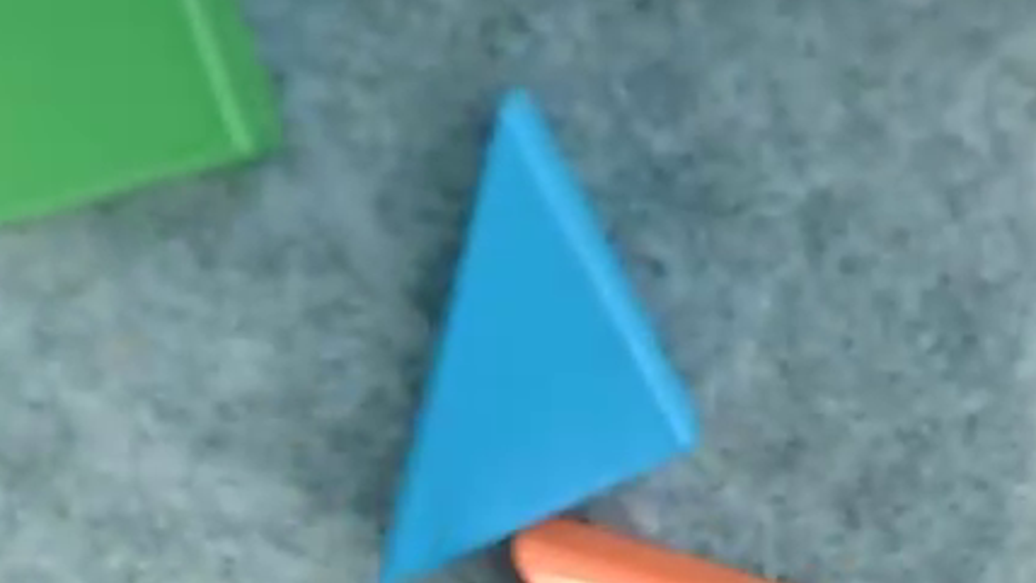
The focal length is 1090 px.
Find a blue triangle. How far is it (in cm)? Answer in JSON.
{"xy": [553, 402], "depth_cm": 9.8}
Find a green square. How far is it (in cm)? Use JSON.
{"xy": [37, 47], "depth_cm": 8.4}
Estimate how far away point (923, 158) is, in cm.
9.8
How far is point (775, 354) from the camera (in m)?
0.10
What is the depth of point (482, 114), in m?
0.10
